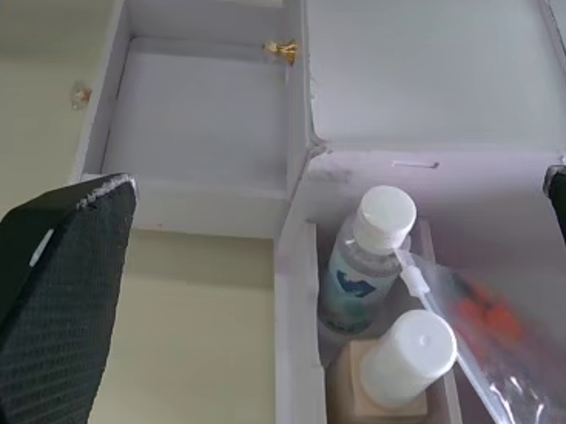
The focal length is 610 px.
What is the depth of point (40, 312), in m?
0.064
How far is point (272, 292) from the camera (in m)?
0.336
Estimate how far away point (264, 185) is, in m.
0.359
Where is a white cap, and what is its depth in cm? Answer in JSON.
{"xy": [386, 212], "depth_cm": 24.1}
